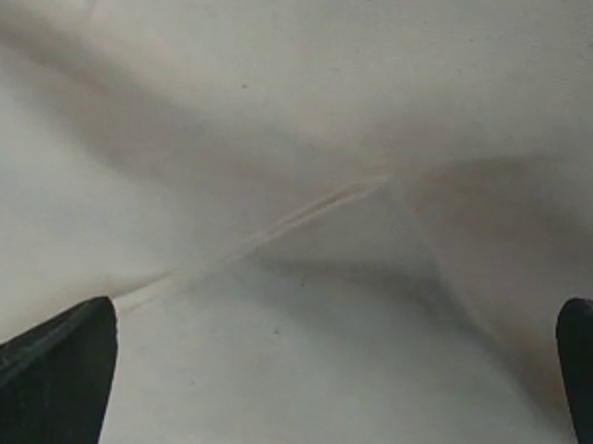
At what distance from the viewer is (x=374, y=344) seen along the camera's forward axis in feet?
0.64

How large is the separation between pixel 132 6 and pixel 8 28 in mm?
45

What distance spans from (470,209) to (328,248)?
0.131 ft

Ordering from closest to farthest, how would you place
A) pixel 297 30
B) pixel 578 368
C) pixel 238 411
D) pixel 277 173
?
pixel 578 368 → pixel 297 30 → pixel 277 173 → pixel 238 411

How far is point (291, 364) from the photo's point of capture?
0.21m

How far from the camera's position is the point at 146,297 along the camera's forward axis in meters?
0.23

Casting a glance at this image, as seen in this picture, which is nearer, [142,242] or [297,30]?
[297,30]

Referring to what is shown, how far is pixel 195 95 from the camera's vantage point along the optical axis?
0.624 feet

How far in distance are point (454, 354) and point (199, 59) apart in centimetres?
9.3

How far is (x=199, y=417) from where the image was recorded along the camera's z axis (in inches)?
9.66

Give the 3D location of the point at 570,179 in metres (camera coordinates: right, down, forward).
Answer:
(0.054, -0.008, 0.150)

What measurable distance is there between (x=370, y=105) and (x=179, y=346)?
0.11 metres

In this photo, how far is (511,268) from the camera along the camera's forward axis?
0.544ft

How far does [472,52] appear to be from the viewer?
150 millimetres

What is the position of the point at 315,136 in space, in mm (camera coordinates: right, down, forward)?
(4, -20, 178)

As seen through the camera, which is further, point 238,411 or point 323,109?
point 238,411

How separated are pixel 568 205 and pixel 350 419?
0.300 ft

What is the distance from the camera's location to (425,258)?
0.580ft

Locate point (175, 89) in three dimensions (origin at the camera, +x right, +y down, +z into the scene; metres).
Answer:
(-0.030, -0.033, 0.193)

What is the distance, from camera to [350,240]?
0.609ft

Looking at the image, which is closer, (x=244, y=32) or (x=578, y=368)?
(x=578, y=368)

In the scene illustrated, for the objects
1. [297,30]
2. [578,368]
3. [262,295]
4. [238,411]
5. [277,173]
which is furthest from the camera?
[238,411]

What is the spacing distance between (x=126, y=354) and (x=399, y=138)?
0.13m
